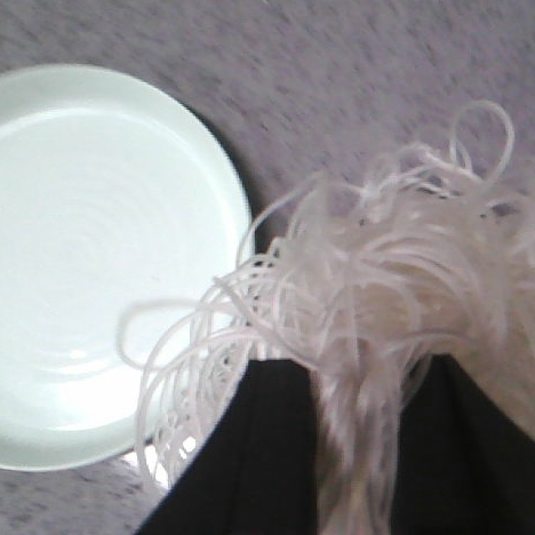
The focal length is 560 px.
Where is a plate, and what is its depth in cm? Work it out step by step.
Location: (111, 204)
Opposite edges: (113, 71), (113, 454)
Apparent size = 454 - 71 = 383 px
True size ≈ 17.8 cm
Distance from the camera = focal length * true size / apparent size = 560 * 17.8 / 383 = 26.0 cm
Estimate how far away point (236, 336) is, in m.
0.146
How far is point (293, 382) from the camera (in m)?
0.100
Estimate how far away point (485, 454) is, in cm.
8.0
